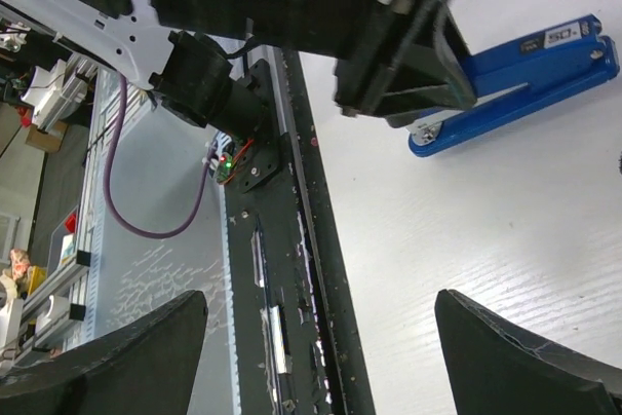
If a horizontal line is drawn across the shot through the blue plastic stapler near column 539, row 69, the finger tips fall below it.
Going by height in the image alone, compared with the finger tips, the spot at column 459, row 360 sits lower.
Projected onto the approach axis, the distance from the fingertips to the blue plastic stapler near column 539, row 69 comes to 7 in.
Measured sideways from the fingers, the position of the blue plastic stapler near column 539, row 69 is 5 in to the right.
